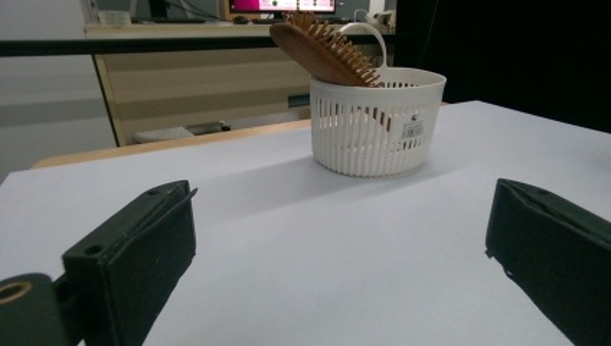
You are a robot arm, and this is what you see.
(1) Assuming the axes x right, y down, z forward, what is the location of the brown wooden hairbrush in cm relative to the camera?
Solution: (1.0, -11.1, 27.4)
